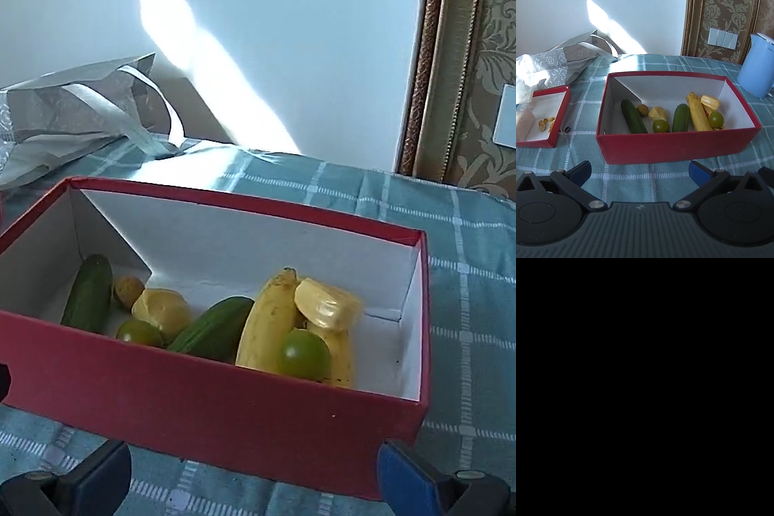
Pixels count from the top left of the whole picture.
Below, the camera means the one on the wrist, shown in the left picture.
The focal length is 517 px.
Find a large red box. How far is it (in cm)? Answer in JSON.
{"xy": [192, 410], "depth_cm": 28.6}
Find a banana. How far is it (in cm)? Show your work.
Pixel: (269, 318)
Endpoints: (250, 312), (294, 327)
Size in pixels = sqrt((294 - 250)^2 + (327 - 312)^2) = 46 px
Real size ≈ 3.3 cm
Distance from the camera = focal length * real size / size in pixels = 517 * 3.3 / 46 = 37.1 cm
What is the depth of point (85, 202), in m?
0.43
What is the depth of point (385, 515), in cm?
29.7
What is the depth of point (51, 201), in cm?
40.2
